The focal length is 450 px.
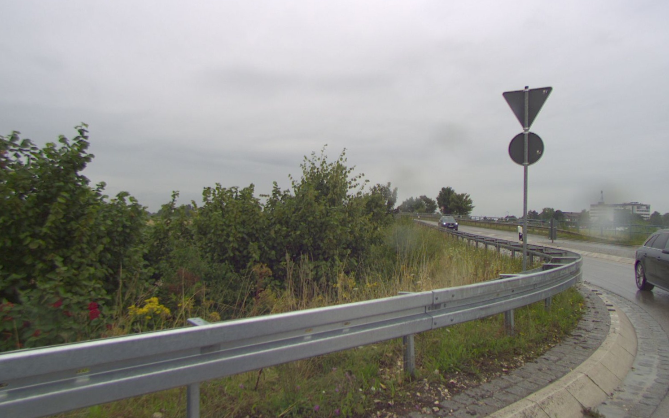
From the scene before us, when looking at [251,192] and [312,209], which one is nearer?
[312,209]

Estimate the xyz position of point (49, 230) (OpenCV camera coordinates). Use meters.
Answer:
(-3.42, 0.25, 5.21)

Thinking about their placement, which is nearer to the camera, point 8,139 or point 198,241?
point 8,139

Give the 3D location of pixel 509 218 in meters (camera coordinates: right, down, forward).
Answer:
(20.91, 1.10, 54.24)

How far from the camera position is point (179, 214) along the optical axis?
428 inches

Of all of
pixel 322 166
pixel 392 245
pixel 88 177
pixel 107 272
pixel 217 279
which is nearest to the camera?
pixel 88 177

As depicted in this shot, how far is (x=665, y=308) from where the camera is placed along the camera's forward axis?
8.05m

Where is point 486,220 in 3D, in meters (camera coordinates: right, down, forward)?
(20.74, 1.61, 61.93)

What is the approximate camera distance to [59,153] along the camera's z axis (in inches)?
220

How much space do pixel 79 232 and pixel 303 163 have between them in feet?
17.7

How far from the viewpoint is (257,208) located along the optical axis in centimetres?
1017

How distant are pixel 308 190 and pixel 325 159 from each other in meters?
2.24

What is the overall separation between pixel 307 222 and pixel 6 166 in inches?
191

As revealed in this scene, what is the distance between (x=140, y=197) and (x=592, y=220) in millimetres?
46438

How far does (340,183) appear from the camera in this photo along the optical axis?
9.90 meters

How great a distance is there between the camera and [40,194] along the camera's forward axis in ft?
18.8

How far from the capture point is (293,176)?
10.00m

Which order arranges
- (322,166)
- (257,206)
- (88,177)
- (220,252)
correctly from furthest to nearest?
(322,166) → (257,206) → (220,252) → (88,177)

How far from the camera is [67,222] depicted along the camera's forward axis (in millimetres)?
5610

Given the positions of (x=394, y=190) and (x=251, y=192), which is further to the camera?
(x=394, y=190)

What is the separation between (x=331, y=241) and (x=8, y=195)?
508cm

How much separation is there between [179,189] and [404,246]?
6657 millimetres

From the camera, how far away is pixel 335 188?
32.5 ft
